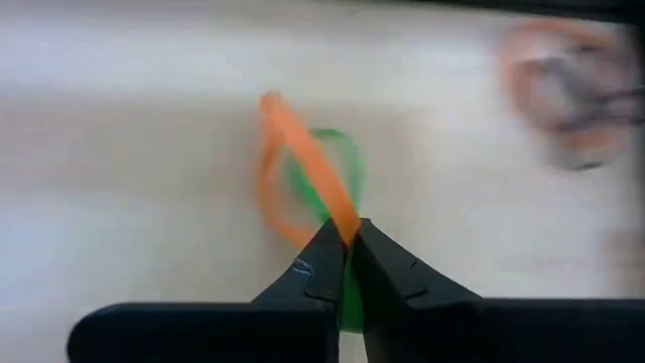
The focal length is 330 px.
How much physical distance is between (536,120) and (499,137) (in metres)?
0.022

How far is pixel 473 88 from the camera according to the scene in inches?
6.01

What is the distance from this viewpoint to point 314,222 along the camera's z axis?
0.135 m

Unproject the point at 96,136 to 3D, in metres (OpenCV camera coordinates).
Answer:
(-0.089, -0.017, 0.129)

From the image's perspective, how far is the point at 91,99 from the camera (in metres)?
0.131

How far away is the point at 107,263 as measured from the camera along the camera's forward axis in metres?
0.123

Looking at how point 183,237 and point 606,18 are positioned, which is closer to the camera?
point 183,237

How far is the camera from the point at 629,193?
0.508 ft

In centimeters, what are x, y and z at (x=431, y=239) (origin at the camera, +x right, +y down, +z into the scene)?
(4.7, 2.5, 14.0)

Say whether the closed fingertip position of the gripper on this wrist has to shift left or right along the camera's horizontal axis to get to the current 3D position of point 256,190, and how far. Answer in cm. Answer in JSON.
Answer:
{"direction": "left", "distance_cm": 3.7}

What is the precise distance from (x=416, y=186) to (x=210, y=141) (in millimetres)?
90

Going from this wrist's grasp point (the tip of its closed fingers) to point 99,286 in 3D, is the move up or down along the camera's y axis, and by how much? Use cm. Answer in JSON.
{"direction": "down", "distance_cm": 2.1}

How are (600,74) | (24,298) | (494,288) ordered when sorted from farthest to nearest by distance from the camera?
(600,74)
(494,288)
(24,298)

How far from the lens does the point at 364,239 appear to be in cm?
8.8

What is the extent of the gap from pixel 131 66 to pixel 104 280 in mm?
86

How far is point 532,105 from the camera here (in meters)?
0.155

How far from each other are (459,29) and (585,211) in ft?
0.340

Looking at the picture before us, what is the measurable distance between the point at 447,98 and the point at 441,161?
0.030 m

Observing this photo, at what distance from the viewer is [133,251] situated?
12.5 cm

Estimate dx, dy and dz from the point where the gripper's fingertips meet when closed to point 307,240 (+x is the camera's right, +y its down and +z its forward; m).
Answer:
(-0.016, 0.006, 0.024)

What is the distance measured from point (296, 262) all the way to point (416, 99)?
10.5cm

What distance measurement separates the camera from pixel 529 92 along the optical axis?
0.510 ft

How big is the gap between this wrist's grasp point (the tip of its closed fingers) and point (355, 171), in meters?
0.038

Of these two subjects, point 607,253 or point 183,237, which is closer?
point 183,237

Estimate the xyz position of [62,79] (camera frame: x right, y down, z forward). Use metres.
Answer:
(-0.104, -0.041, 0.130)

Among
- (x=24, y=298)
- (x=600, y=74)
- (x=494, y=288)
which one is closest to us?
(x=24, y=298)
